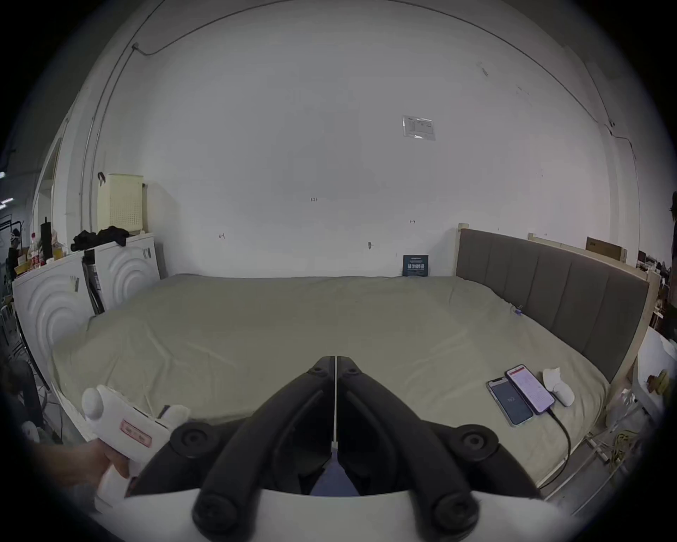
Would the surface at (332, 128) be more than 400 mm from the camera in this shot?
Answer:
Yes.
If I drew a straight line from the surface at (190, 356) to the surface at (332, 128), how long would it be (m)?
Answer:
1.321 m
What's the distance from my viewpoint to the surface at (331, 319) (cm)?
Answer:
The surface at (331, 319) sits about 68.5 cm away.
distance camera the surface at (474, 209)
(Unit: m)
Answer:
Estimated at 1.151 m.
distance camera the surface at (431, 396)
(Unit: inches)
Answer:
Approximately 13.8 in.
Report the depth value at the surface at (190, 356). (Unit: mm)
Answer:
It's roughly 432 mm from the lens.
